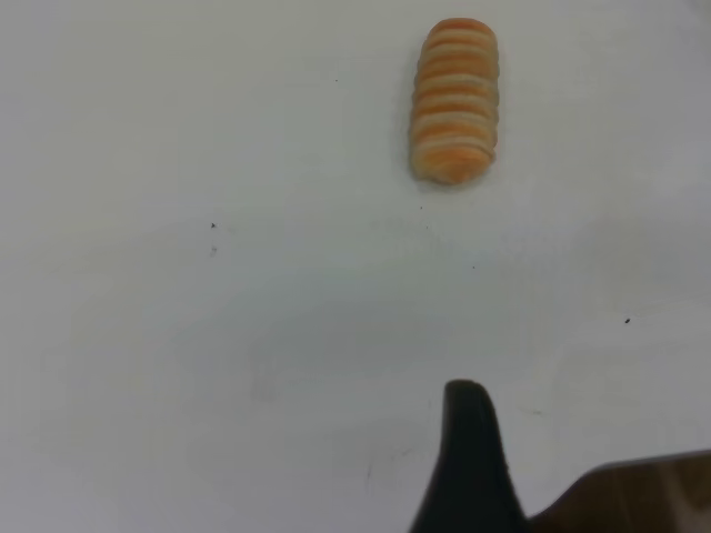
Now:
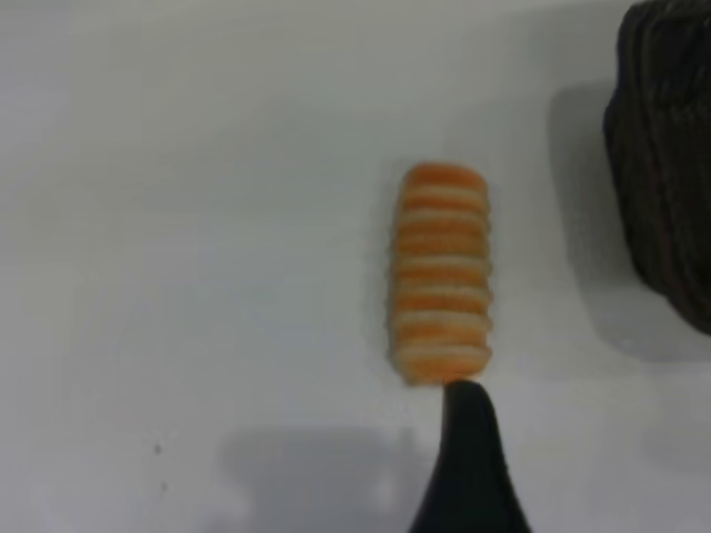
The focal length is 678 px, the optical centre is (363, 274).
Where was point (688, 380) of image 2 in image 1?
[675, 192]
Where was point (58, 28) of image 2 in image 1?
out of view
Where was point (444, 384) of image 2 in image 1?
[454, 176]
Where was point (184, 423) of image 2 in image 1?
[234, 209]
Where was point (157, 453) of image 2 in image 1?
[209, 228]
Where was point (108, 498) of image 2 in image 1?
[166, 257]
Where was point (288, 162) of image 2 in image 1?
[333, 34]
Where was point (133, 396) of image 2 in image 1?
[194, 189]
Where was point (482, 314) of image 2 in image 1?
[487, 119]
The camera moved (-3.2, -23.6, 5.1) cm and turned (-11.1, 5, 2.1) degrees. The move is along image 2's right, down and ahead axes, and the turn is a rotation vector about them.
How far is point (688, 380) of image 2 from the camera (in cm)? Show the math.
Match in image 1: (675, 192)
Lens distortion: small
With the camera's turn undone = (675, 192) rotated by (11.1, -5, -2.1) degrees = (612, 49)
Shift in y = 49 - 380 = -331 px
Pixels from centre = 49 - 274 = -225 px
Depth = (focal length * move down - pixels from centre * move ahead) / shift = (678 * (-23.6) - (-225) * 5.1) / (-331) = (-16000.8 - (-1147.5)) / (-331) = -14853.3 / (-331) = 44.9 cm
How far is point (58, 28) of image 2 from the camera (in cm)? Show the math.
Match in image 1: out of view, so can't triangulate
Depth ≈ 50.9 cm
